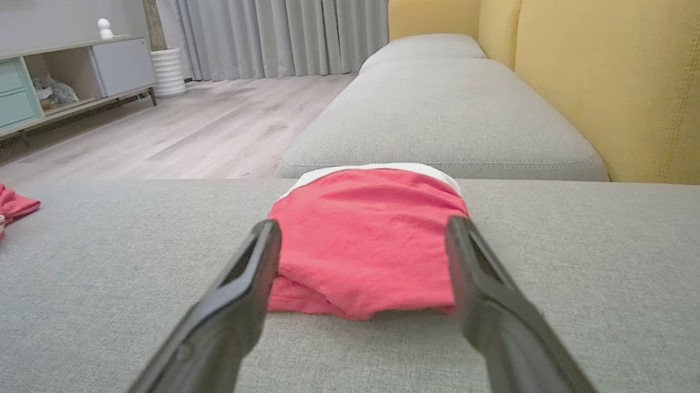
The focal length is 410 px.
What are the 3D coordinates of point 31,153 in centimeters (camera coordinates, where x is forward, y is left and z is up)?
(214.1, 167.9, 22.6)

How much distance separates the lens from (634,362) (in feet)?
0.714

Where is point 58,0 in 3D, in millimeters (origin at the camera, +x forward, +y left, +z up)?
(2590, 1873, 1260)

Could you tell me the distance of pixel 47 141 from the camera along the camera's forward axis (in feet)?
7.813

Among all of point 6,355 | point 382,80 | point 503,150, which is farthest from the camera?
point 382,80

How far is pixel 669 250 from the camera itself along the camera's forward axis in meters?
0.307

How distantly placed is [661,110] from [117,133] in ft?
8.490

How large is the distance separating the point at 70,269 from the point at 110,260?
34 mm

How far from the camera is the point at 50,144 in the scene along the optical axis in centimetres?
230.2

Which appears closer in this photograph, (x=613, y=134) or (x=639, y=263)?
(x=639, y=263)

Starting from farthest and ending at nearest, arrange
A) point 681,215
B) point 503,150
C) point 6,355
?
point 503,150 → point 681,215 → point 6,355

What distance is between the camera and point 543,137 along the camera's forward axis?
2.187ft

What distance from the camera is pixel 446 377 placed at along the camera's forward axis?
0.726 ft

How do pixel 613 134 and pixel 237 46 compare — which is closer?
pixel 613 134

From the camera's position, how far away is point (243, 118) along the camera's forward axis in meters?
2.463

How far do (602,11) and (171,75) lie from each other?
3234 millimetres

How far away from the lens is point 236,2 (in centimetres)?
368.9

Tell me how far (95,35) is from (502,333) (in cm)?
356.5

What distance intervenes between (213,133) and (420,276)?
7.108 ft

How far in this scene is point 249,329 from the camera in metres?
0.084

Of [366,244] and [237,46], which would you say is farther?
[237,46]

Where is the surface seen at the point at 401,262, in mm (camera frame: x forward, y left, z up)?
(257, -33, -42)

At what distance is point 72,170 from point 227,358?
7.138 feet
